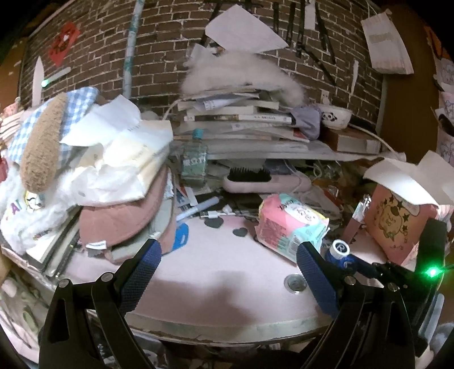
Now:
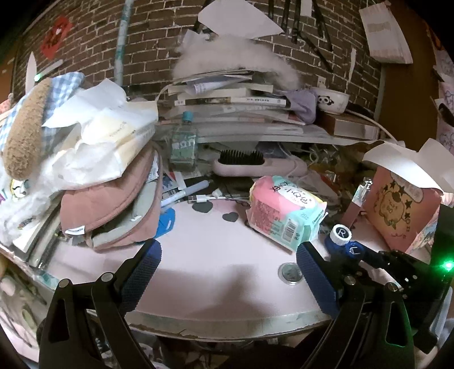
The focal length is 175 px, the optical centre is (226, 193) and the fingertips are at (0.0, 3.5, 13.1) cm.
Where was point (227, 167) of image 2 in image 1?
[237, 184]
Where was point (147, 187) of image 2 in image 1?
[163, 204]
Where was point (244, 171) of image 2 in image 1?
[252, 188]
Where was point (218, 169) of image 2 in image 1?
[228, 186]
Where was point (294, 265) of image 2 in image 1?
[299, 276]
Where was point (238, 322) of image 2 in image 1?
[247, 327]
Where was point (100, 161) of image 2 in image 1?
[124, 184]
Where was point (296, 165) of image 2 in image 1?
[301, 181]
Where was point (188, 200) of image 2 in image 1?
[200, 216]
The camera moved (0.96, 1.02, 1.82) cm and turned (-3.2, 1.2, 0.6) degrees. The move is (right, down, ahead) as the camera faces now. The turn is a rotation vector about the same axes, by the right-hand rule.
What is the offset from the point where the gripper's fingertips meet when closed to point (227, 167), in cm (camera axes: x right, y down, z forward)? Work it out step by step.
Match in image 1: (237, 184)
Lens distortion: small
Corrected for the turn = (237, 184) rotated by (3.2, -1.2, -0.6) degrees = (233, 174)
Shift in y = 174 - 167 = 7 px, too small to triangulate
Depth by eye ≈ 29.7 cm
Right of the camera = (x - centre x) * depth / focal length = (227 - 226) * 29.7 / 175 = 0.2 cm
Down from the camera = (y - centre y) * depth / focal length = (167 - 193) * 29.7 / 175 = -4.4 cm
From the fingertips = (right, down, depth) - fingertips = (0.2, -4.4, 29.7) - (0.0, 3.5, 13.1) = (0.2, -7.9, 16.6) cm
Between the fingers? no
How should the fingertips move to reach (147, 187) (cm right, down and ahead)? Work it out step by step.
Match in image 1: (163, 204)
Lens distortion: too large to triangulate
Depth by eye ≈ 19.1 cm
Right of the camera ≈ -9.4 cm
Down from the camera ≈ -0.8 cm
From the fingertips = (right, down, depth) - fingertips = (-9.4, -0.8, 19.1) - (0.0, 3.5, 13.1) = (-9.4, -4.3, 6.0) cm
Between the fingers? no
